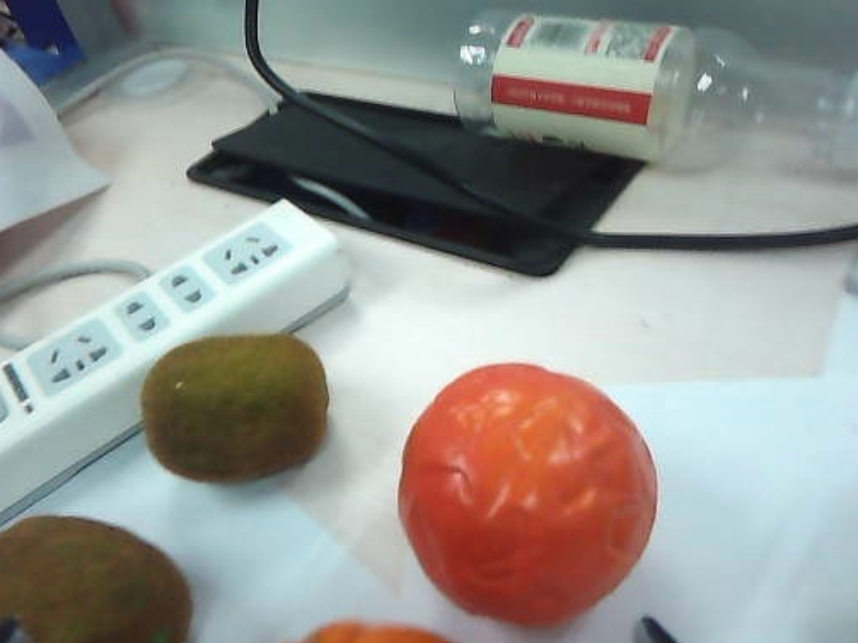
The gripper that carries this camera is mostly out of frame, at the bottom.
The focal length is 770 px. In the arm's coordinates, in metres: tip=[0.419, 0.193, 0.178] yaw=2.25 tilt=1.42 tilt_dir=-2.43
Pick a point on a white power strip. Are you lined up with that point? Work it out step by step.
White power strip: pixel (7, 437)
Spot straight below the gripper: below the picture
Error right in the picture: about -0.178 m
Error up in the picture: about 0.153 m
Picture right, in the arm's axes = (cos(yaw), sin(yaw)) = (cos(2.25), sin(2.25)) = (-0.628, 0.778)
Picture up, in the arm's axes = (-sin(yaw), cos(yaw)) = (-0.778, -0.628)
Move = error right * picture right + error up * picture up = -0.178 * (-0.628, 0.778) + 0.153 * (-0.778, -0.628) = (-0.007, -0.235) m
New position = tip + move = (0.419, 0.193) + (-0.007, -0.235) = (0.412, -0.042) m
Length of the move = sqrt((-0.007)^2 + (-0.235)^2) = 0.235 m
Lined up (within 0.02 m)? 0.235 >= 0.02, so no
